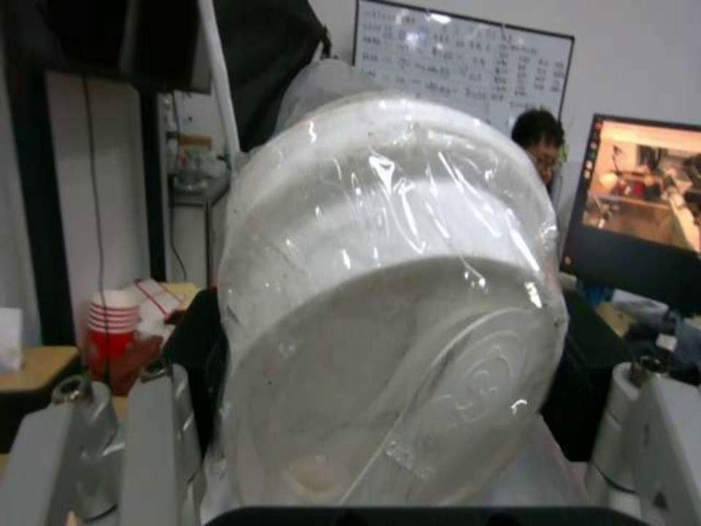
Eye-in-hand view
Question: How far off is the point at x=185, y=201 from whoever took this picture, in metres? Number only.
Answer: 1.548

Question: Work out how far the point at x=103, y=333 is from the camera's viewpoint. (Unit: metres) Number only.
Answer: 0.880

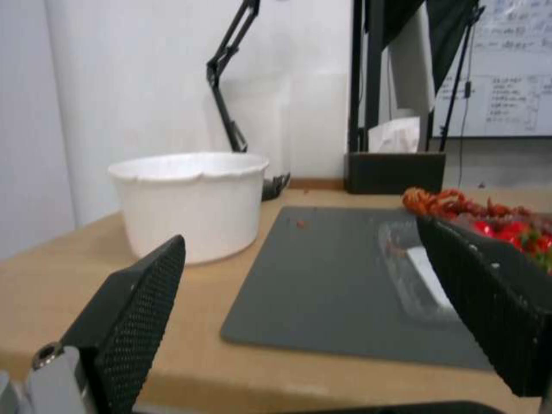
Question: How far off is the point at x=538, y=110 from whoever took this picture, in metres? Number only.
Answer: 2.351

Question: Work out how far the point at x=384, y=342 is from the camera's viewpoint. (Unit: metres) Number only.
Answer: 0.229

